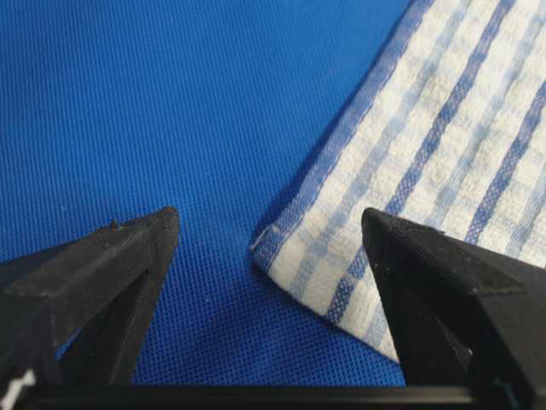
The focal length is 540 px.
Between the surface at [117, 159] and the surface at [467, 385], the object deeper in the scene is the surface at [117, 159].
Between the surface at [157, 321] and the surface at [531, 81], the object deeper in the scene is the surface at [531, 81].
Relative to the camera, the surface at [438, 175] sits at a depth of 7 inches.
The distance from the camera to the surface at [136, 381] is 7 inches.
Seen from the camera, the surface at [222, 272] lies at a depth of 7 inches.
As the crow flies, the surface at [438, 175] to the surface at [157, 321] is 4 inches.
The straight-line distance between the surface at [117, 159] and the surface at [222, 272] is 2 inches.
